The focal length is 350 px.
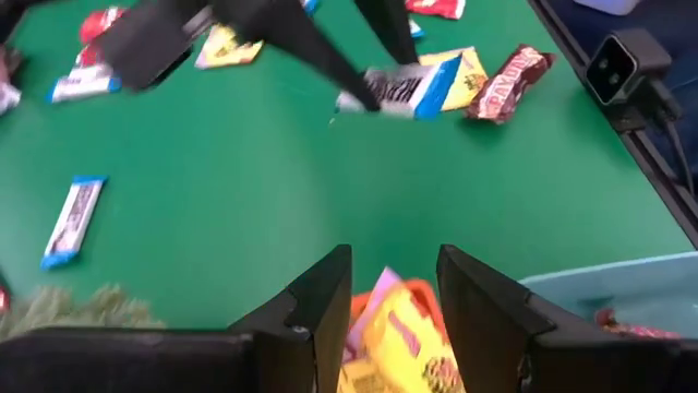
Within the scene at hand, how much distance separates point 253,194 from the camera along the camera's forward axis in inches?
12.45

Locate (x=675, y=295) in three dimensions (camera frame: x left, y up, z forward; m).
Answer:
(-0.196, -0.058, 0.212)

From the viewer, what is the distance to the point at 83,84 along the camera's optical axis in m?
0.430

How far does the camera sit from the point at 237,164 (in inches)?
13.28

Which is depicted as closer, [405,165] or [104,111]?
[405,165]

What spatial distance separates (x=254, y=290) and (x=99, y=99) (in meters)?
0.334

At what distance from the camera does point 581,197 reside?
0.880 feet

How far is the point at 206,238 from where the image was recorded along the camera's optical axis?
0.301m

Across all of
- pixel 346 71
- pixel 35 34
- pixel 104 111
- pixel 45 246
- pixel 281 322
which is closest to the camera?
pixel 281 322

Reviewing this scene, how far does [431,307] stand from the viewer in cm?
18.9

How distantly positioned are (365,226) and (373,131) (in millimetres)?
98

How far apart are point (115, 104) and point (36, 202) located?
0.136m

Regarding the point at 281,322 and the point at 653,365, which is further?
the point at 281,322

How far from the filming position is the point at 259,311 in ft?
0.213

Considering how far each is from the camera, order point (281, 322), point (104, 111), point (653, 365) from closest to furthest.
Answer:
point (653, 365), point (281, 322), point (104, 111)

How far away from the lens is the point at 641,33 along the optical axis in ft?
0.885

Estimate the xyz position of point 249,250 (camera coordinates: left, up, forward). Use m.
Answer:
(0.084, -0.041, 0.289)

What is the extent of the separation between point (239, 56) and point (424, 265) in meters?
0.327

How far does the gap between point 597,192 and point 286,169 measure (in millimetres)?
255

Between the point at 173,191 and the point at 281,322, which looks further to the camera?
the point at 173,191

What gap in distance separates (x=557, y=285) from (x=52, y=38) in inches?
27.39

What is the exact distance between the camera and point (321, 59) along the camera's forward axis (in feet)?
0.532

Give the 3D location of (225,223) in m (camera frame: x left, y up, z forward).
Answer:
(0.110, -0.020, 0.305)
